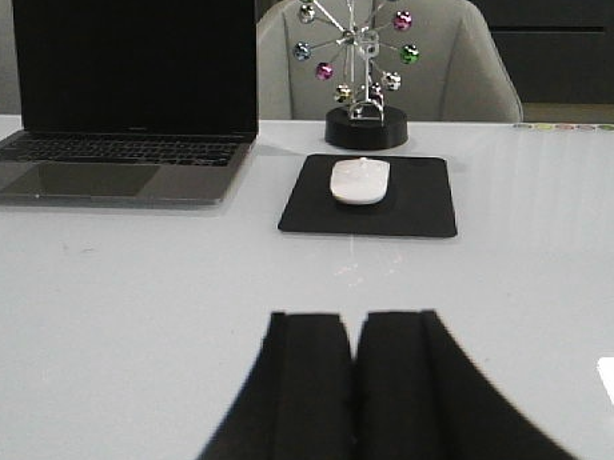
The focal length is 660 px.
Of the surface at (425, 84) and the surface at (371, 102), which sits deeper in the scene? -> surface at (425, 84)
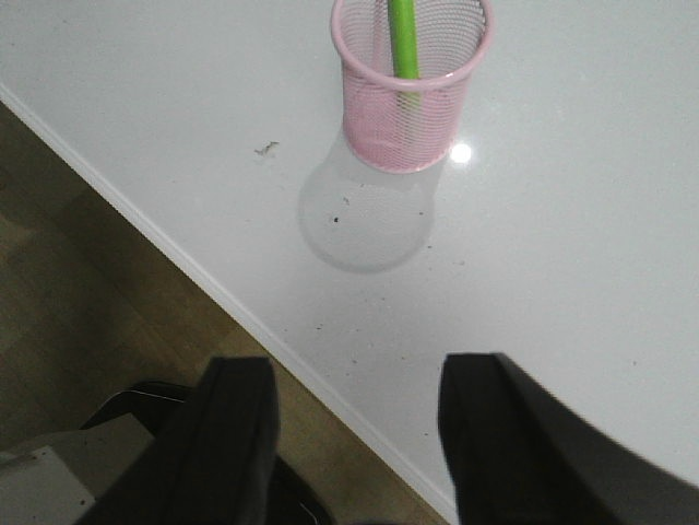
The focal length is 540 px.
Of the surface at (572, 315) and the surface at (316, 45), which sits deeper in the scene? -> surface at (316, 45)
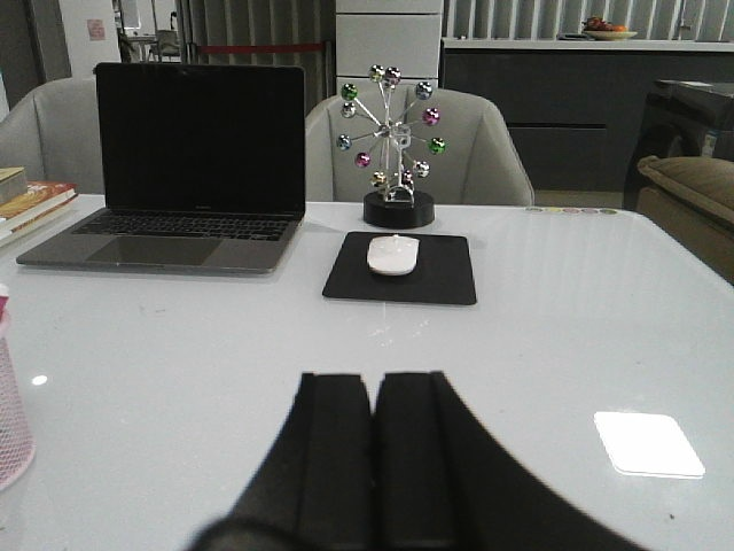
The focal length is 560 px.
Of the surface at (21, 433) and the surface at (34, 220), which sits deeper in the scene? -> surface at (34, 220)
